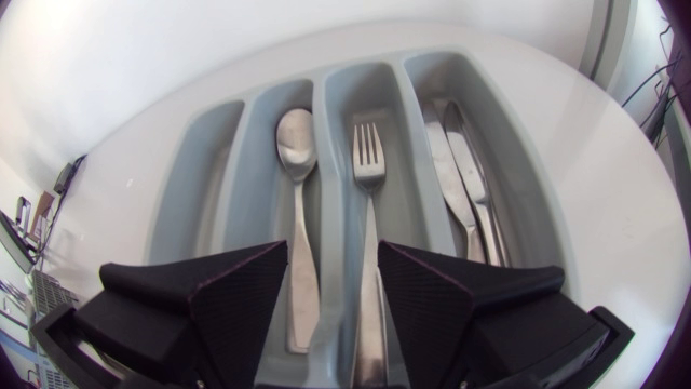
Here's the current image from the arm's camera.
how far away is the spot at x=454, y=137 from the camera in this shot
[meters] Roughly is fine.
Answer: Roughly 0.18 m
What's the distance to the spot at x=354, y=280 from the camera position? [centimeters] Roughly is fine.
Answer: Roughly 14 cm
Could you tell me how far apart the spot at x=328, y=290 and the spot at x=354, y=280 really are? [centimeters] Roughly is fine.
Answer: Roughly 2 cm
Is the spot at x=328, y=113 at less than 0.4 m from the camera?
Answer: Yes
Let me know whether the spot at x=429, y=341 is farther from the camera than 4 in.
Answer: No
